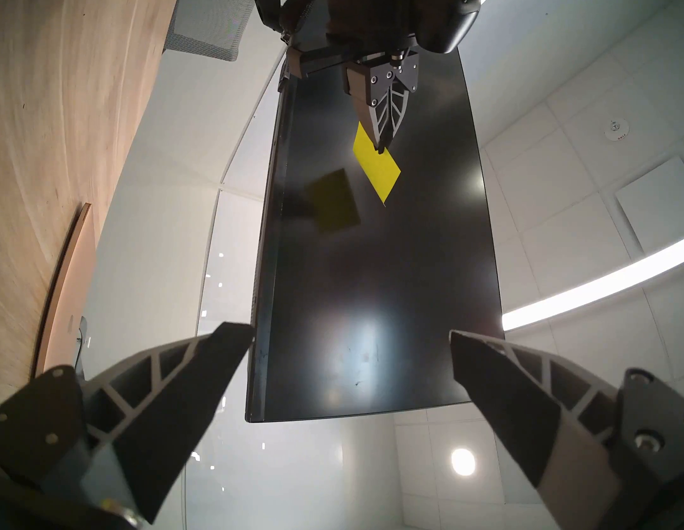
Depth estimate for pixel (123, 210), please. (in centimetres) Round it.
223cm.

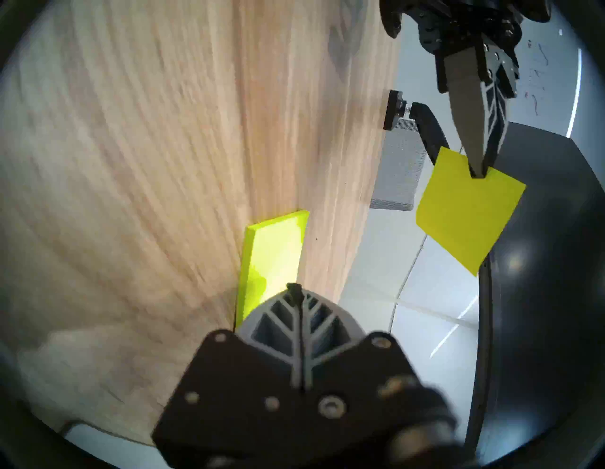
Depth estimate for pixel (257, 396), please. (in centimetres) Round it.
5cm.

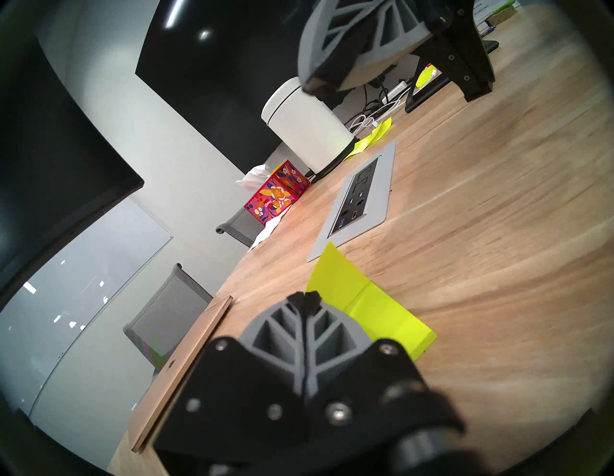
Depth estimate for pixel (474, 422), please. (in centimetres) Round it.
6cm.

